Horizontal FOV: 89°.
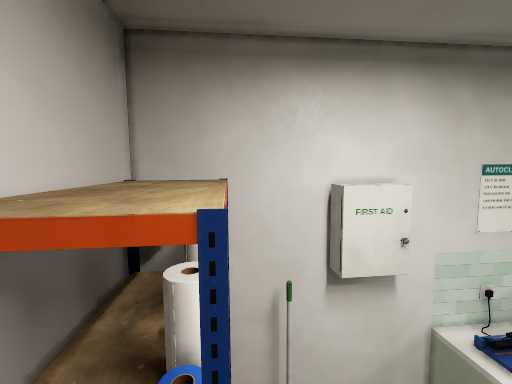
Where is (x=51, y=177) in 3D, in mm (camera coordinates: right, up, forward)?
(-551, 39, 703)

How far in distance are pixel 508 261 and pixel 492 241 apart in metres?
0.172

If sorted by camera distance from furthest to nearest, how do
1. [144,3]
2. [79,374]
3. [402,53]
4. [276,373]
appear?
[276,373]
[402,53]
[144,3]
[79,374]

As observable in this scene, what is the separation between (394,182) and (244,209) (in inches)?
32.87

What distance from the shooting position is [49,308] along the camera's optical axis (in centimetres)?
68.6

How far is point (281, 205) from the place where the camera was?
137.6cm

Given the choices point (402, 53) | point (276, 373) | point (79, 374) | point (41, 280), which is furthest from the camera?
point (276, 373)

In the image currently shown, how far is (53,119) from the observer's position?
71.6 centimetres

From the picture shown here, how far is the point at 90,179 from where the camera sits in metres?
0.903

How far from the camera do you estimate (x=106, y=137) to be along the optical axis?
1.029 m

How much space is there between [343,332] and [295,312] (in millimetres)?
312

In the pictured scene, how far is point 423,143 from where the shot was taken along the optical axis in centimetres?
142.9

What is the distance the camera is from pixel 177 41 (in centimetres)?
124.6

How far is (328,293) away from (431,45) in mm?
1440

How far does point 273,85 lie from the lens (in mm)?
1314

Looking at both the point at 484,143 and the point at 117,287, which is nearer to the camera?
the point at 117,287

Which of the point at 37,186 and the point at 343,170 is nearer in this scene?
the point at 37,186

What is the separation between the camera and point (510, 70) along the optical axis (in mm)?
1444

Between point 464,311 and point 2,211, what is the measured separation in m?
2.105

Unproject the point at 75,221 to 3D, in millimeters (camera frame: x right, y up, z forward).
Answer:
(-219, -36, 317)

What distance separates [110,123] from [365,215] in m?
1.211

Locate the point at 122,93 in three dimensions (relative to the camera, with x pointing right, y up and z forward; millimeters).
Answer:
(-611, 451, 1195)

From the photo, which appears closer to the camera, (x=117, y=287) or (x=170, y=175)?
(x=117, y=287)
